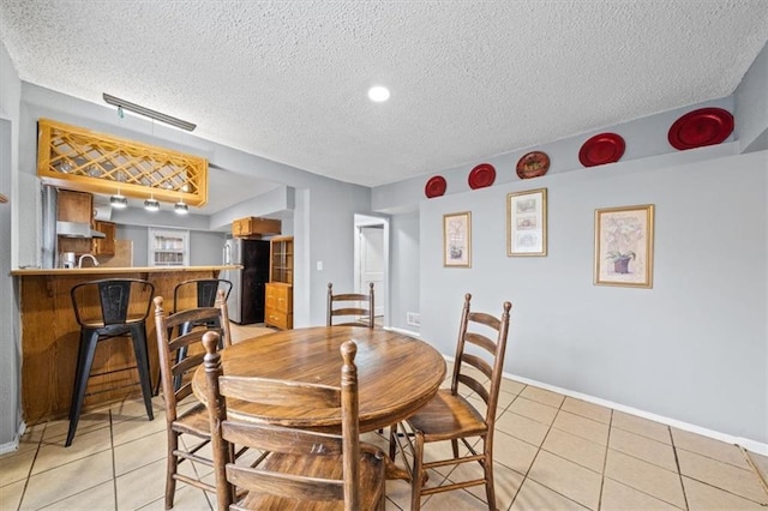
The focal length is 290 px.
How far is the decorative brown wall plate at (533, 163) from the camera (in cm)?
301.6
